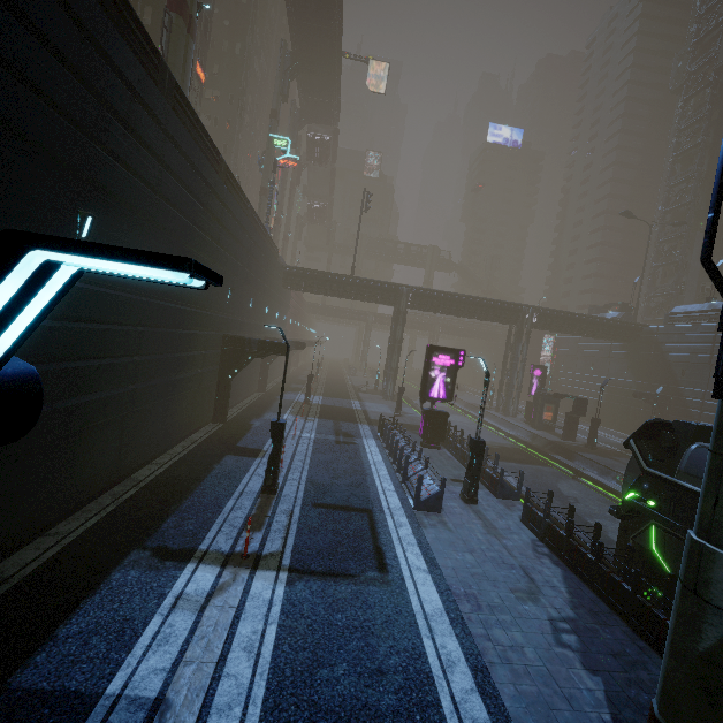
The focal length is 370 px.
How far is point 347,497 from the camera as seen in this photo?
13126 millimetres

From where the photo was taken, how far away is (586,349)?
48737 mm

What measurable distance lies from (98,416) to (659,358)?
46763 millimetres

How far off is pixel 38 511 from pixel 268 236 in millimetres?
25566

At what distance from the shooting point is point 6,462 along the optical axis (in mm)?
7502

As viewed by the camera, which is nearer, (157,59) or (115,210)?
(115,210)

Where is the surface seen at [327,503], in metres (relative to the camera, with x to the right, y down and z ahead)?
(-1.14, 4.80, 12.43)

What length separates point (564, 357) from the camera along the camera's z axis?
175 feet

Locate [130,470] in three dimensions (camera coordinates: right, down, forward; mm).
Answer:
(-7875, 3718, 12606)

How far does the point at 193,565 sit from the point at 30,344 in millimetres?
5776

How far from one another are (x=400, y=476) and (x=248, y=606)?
960 cm

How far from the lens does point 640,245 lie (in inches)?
2790

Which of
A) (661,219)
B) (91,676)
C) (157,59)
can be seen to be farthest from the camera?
(661,219)

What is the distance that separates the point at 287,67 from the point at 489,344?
59.5 m

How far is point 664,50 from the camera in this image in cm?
6875

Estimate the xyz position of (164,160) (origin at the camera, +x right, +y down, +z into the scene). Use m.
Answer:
(-6.14, -6.25, 11.48)

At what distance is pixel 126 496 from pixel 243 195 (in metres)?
17.8

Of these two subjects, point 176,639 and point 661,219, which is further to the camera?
point 661,219

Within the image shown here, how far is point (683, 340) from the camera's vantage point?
35358mm

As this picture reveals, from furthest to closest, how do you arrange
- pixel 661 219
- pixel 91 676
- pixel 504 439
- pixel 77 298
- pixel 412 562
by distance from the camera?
pixel 661 219, pixel 504 439, pixel 412 562, pixel 77 298, pixel 91 676

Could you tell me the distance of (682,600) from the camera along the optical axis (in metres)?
4.73

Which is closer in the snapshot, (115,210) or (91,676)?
(91,676)

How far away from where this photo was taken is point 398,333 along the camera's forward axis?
39.0 m
